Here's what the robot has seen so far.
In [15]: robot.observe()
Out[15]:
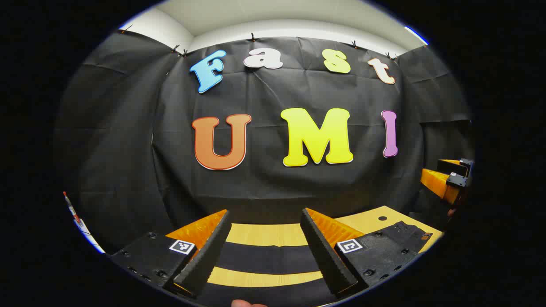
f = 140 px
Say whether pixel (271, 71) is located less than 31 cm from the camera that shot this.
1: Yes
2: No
2
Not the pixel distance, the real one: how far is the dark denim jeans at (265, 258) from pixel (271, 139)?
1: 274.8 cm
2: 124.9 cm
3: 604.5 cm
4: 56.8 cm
4
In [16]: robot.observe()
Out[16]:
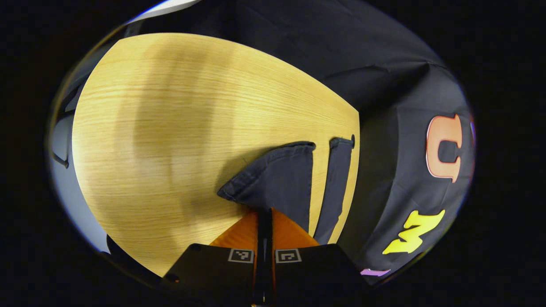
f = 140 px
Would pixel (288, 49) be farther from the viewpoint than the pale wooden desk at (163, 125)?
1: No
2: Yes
2
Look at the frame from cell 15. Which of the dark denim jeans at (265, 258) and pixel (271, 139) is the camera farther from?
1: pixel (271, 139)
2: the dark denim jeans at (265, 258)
1
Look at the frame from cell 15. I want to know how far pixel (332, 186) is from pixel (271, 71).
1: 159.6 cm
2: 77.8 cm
2
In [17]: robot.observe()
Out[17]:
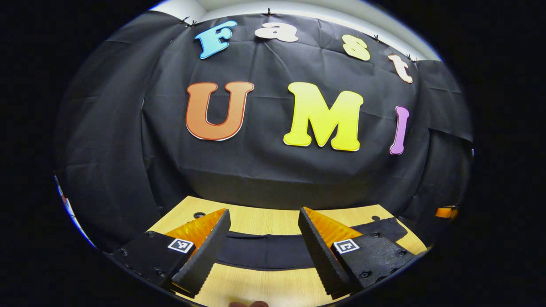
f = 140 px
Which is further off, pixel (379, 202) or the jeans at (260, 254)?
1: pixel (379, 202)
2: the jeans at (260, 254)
1
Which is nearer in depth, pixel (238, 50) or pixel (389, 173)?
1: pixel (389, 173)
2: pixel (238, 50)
2
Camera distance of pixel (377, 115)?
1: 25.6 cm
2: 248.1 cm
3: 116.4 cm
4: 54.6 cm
4
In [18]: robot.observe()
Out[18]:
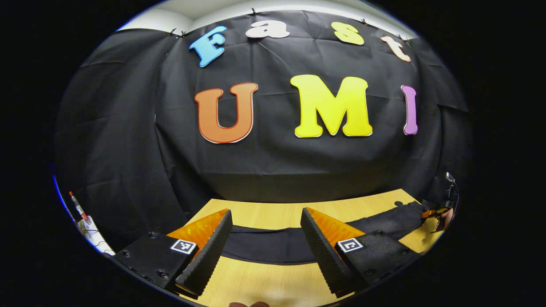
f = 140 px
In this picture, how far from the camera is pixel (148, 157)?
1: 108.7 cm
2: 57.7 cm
2
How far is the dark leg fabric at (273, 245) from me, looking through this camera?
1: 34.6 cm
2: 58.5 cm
1
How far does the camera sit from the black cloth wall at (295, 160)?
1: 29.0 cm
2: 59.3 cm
2
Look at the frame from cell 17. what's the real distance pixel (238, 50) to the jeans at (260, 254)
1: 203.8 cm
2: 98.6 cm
2
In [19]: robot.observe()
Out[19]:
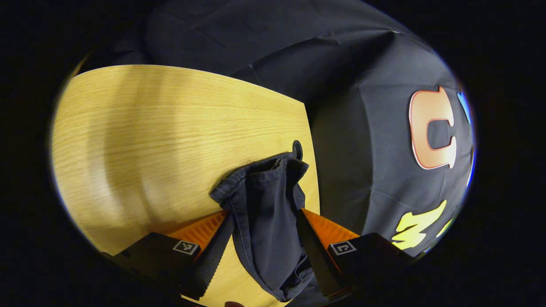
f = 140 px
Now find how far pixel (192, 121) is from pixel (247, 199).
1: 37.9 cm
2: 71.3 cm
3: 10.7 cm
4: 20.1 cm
3
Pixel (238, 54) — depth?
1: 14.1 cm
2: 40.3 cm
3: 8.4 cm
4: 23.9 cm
2
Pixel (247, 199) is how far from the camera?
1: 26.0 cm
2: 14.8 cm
2
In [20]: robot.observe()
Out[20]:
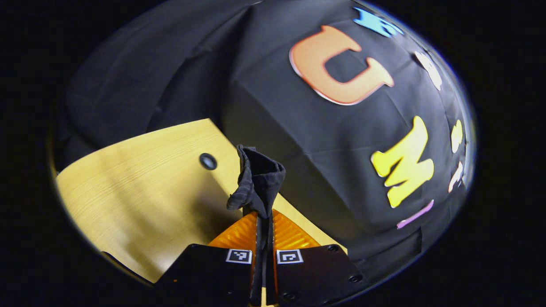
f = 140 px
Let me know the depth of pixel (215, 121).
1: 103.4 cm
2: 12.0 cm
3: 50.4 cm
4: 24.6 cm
3
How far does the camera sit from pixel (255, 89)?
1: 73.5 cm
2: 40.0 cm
2
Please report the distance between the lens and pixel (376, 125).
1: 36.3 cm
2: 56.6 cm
1
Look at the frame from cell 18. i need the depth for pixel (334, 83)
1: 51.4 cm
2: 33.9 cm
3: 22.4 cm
1
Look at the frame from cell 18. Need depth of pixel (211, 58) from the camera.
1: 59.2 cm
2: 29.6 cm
1
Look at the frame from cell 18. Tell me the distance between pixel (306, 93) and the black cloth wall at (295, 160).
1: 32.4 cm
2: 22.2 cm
1
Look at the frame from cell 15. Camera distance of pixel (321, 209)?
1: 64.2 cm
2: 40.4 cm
1
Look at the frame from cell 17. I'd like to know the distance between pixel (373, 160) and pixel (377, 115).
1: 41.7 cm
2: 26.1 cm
2
